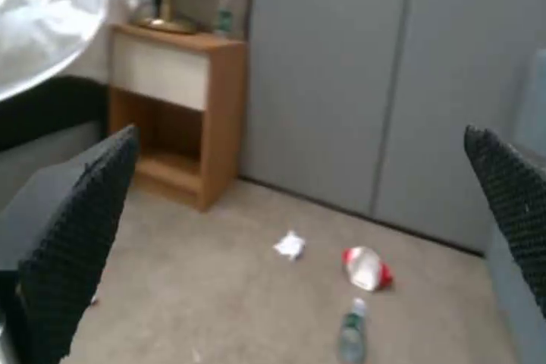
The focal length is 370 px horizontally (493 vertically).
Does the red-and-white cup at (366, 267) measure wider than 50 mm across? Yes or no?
yes
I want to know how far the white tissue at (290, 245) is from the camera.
From the lens, the white tissue at (290, 245) is about 115.3 cm away.
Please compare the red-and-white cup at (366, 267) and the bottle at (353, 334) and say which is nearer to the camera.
Looking at the red-and-white cup at (366, 267) and the bottle at (353, 334), what sits nearer the lens is the bottle.
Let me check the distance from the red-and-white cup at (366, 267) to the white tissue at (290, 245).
The segment joining the red-and-white cup at (366, 267) and the white tissue at (290, 245) has a length of 23.8 cm.
